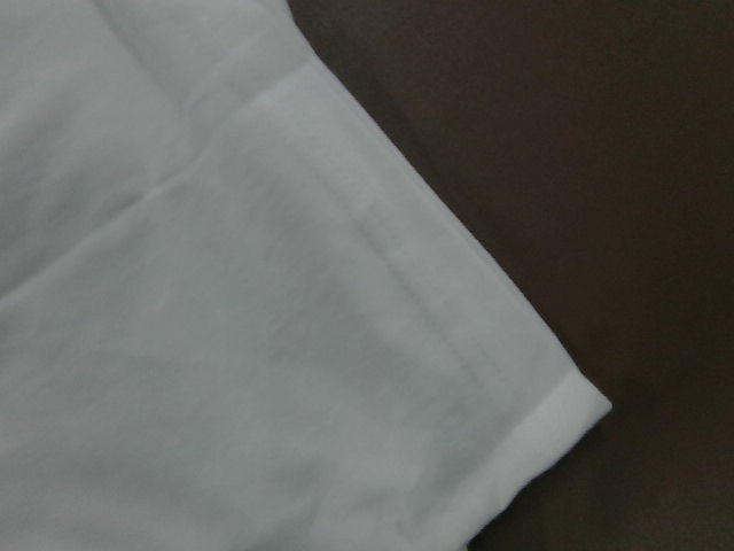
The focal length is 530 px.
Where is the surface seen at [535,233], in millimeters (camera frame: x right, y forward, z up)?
(47, 150, 11)

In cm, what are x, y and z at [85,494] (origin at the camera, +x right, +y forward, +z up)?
(-7.5, 14.1, -5.9)

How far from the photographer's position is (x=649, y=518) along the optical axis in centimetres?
14.6

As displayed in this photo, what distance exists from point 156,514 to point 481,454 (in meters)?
0.088

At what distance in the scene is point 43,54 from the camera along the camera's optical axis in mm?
144

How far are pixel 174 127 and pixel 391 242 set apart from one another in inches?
2.64

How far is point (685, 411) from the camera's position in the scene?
0.150 meters

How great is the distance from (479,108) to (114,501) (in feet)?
0.482

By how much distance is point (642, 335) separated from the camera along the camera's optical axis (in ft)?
0.491

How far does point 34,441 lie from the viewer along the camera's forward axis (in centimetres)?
14.1

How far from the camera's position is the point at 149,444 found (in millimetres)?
142

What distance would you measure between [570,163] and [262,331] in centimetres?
9.9

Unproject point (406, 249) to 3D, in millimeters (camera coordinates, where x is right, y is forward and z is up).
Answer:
(11, 146, 7)

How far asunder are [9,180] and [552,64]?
15.5 centimetres

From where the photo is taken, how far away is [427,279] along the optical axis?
0.146 meters

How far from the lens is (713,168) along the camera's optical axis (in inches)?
6.02

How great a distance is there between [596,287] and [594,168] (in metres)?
0.034

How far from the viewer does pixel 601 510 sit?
146mm
